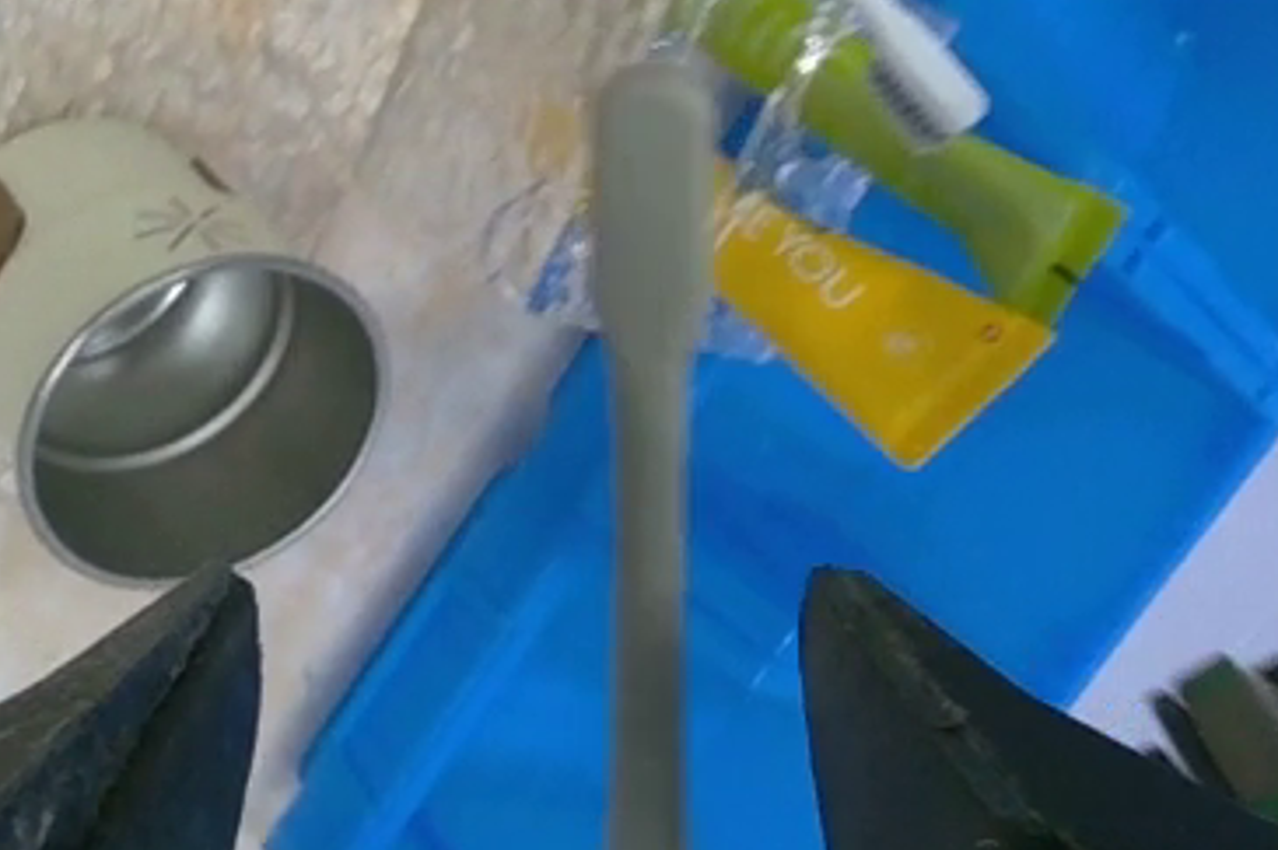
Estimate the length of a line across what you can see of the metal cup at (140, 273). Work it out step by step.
Actual size ≈ 10.1 cm
Opposite edges: (79, 122), (254, 554)
Size in pixels = sqrt((254 - 79)^2 + (554 - 122)^2) = 466 px
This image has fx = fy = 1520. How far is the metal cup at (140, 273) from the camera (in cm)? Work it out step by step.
Distance from the camera = focal length * actual size / size in pixels = 1520 * 10.1 / 466 = 32.9 cm
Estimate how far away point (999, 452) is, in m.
0.599
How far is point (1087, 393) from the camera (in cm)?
58.3
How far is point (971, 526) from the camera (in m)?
0.599
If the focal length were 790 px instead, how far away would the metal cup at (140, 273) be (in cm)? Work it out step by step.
Distance from the camera = focal length * actual size / size in pixels = 790 * 10.1 / 466 = 17.1 cm
